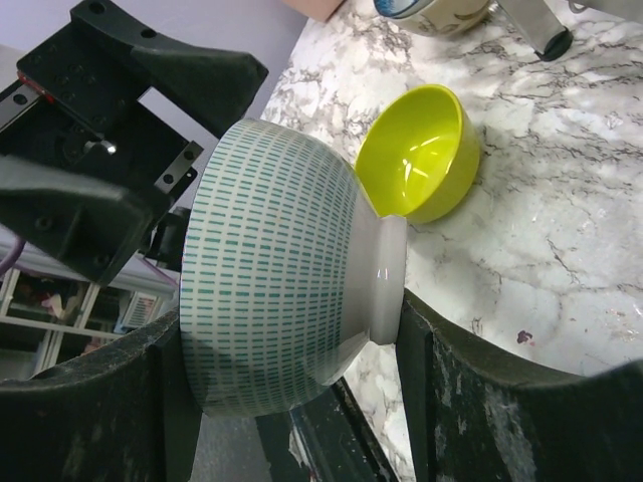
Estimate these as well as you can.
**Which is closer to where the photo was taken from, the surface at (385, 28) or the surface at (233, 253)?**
The surface at (233, 253).

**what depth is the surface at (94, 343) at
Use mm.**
2560 millimeters.

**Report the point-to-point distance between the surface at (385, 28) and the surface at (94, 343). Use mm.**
2771 millimeters.

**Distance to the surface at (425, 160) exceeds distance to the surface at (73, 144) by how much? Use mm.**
139 millimeters.

